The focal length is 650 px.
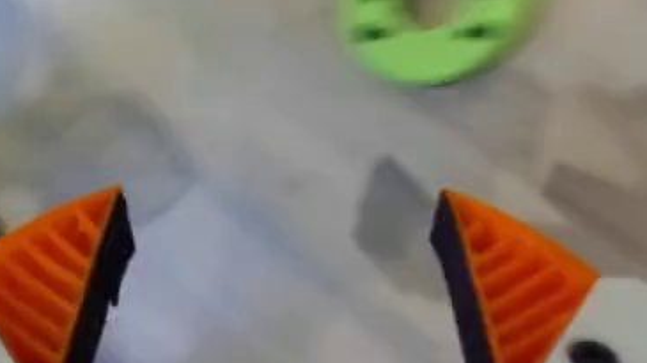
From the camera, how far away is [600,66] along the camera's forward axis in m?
0.317

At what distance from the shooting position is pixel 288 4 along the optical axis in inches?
14.73

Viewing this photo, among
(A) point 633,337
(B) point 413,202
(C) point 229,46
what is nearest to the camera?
(A) point 633,337

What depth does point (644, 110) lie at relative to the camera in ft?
1.021

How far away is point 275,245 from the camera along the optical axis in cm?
38.8

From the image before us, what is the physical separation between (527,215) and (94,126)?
281 mm

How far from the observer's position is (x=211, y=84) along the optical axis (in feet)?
1.301

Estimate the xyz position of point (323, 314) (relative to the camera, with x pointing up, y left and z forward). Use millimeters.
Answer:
(-78, 0, 379)

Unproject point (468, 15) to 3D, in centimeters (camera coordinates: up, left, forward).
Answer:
(8.0, -6.9, 31.9)

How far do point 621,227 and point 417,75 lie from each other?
0.120m

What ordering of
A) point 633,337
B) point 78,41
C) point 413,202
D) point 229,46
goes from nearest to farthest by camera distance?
point 633,337, point 413,202, point 229,46, point 78,41

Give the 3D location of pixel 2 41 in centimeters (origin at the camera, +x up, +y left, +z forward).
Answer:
(10.4, 23.6, 46.1)

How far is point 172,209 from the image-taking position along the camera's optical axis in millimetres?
413

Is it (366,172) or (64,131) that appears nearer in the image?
(366,172)

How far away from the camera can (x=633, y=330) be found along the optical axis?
11.3 centimetres

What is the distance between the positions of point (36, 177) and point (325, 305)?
0.235 metres

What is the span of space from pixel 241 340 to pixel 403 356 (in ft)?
0.336

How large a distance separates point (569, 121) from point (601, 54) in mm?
34

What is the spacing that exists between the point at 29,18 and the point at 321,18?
226 millimetres

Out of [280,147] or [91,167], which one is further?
[91,167]

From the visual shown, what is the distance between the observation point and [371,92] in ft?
1.178

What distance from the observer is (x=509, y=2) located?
12.17 inches

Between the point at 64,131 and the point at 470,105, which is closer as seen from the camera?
the point at 470,105
